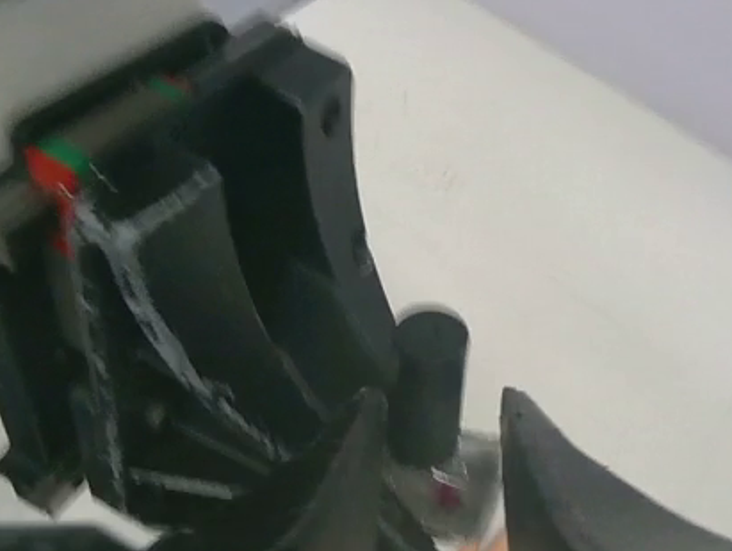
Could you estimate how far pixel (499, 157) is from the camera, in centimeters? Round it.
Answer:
~67 centimeters.
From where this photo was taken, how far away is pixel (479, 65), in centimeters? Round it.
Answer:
~74 centimeters.
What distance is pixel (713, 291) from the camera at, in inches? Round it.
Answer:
~23 inches.
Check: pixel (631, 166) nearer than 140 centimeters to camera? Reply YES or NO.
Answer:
YES.
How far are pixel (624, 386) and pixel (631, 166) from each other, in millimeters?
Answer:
~244 millimeters.
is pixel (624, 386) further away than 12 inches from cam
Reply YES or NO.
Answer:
YES.
